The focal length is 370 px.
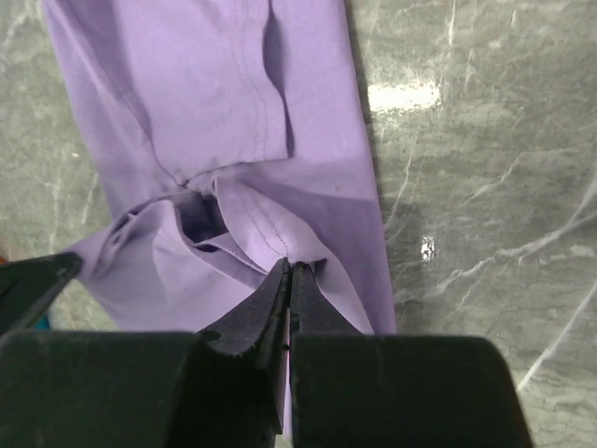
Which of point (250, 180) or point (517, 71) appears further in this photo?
point (250, 180)

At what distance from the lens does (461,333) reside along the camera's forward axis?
0.664ft

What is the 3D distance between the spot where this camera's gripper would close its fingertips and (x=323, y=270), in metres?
0.026

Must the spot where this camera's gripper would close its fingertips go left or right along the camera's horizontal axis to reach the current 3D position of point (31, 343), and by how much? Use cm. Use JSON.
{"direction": "left", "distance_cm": 2.0}

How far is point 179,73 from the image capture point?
9.42 inches

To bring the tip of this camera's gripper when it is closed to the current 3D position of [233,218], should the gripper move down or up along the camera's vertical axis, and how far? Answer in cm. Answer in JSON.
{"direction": "up", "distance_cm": 2.0}

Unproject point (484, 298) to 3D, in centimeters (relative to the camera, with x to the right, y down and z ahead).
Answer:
(9.3, 4.0, 19.1)

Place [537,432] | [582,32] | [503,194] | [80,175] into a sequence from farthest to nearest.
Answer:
[80,175] > [537,432] > [503,194] > [582,32]

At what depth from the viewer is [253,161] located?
0.222 m

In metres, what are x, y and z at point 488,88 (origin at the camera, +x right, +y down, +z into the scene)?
(0.082, -0.060, 0.164)

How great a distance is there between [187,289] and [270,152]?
12.1 centimetres

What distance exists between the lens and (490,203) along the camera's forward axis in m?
0.177

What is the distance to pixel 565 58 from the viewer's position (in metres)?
0.148

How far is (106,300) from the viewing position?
0.889 ft

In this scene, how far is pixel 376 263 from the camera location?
0.212 metres

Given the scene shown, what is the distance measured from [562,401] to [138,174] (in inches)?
12.05

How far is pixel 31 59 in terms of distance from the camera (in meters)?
0.322

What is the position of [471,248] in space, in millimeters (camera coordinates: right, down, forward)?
(85, 14, 187)

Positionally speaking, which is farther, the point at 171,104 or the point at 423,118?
the point at 171,104

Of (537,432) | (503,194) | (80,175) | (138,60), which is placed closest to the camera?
(503,194)

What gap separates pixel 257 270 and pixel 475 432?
189 millimetres

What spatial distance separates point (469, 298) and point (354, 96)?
12.2 cm

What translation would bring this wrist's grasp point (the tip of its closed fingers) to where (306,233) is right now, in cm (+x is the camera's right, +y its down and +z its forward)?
(0.6, -1.3, 3.3)

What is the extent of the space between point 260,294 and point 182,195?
0.169m

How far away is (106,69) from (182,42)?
0.227 ft

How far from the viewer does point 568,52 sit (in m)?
0.147

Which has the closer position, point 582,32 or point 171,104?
point 582,32
